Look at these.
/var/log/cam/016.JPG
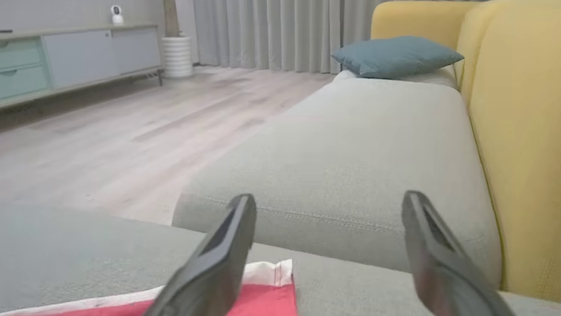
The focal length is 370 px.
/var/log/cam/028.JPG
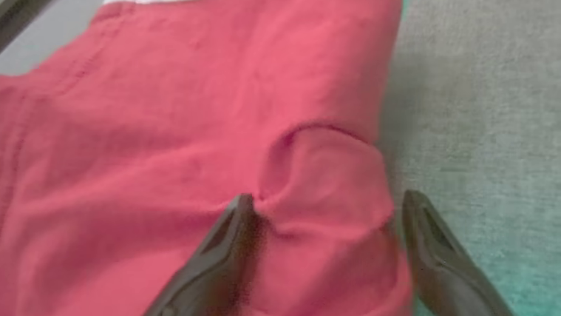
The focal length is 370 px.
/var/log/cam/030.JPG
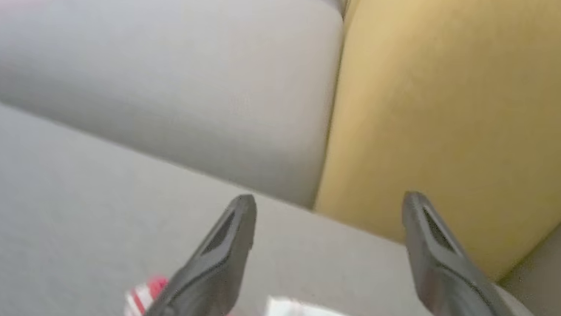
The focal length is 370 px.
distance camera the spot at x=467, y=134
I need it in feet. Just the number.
1.3
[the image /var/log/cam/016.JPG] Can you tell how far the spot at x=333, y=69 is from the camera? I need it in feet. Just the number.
12.7
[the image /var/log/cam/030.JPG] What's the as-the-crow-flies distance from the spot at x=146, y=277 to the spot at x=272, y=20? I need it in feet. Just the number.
2.6
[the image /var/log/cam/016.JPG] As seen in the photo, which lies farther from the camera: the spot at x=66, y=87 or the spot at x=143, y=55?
spot at x=143, y=55
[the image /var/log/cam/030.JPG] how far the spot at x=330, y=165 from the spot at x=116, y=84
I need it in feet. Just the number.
1.1
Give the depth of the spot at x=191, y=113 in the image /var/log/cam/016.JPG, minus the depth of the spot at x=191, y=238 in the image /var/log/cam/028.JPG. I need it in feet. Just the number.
7.7
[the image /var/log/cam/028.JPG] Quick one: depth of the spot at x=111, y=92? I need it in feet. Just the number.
0.4
